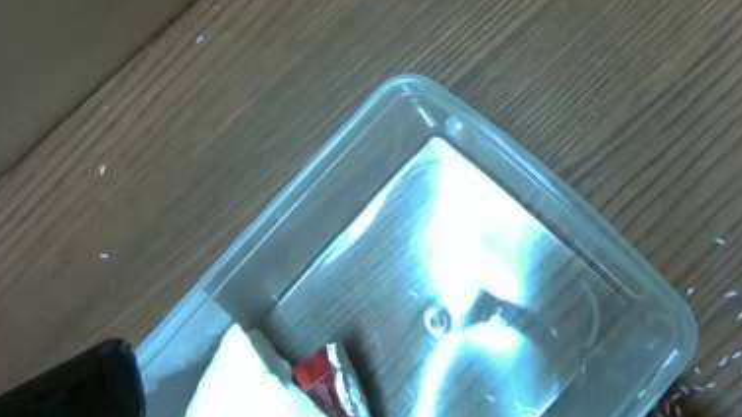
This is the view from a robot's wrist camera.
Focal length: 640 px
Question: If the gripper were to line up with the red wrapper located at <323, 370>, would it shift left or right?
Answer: left

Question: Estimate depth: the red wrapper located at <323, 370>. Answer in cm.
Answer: 36.0 cm

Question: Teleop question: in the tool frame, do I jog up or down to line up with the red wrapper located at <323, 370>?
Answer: down

